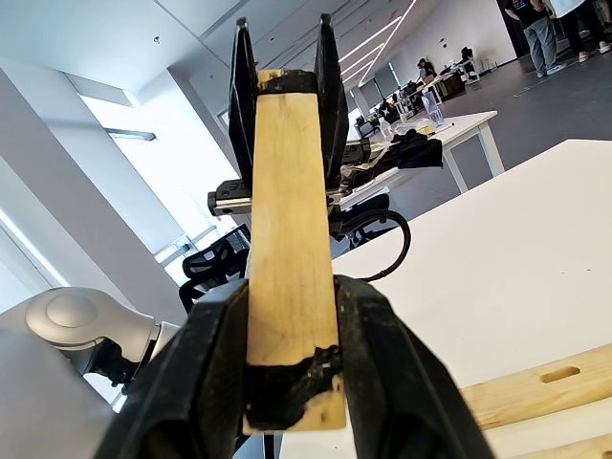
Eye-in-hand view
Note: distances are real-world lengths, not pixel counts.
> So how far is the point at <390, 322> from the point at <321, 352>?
Around 2.4 cm.
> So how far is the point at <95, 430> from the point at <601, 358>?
Around 43.7 cm.
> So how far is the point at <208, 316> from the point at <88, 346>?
Around 27.4 cm.
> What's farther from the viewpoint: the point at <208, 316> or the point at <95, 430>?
The point at <95, 430>.
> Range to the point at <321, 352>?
Around 8.4 cm.
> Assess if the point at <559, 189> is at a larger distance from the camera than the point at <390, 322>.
Yes.
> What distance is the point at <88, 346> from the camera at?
Around 27.1 cm.
